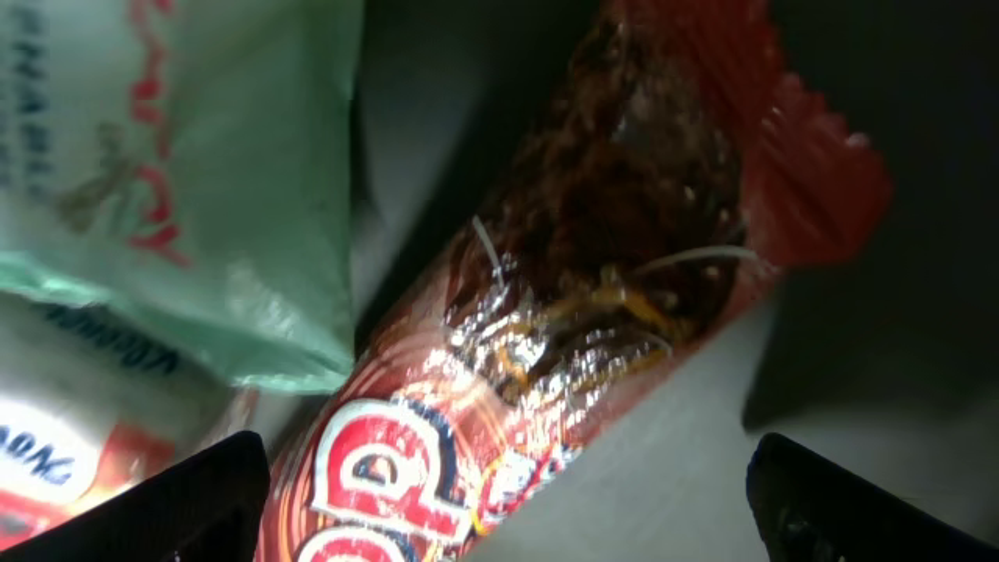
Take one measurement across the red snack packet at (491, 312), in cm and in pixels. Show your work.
Physical span ~ 11.3 cm
Edges: (274, 480), (796, 79)
Apparent span = sqrt((796 - 274)**2 + (480 - 79)**2) = 658 px
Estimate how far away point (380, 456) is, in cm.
8.9
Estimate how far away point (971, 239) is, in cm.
7.9
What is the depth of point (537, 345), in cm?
7.6
